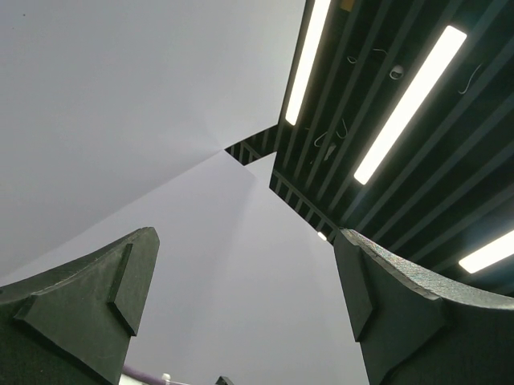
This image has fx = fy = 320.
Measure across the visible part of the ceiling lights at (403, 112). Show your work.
True size ≈ 131.3 cm
Endpoints: (359, 182), (457, 30)
Size in the image = √((457 - 359)² + (182 - 30)²) = 181 px
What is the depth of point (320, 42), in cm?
222.4
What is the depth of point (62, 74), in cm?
63.4
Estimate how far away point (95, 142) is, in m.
0.801
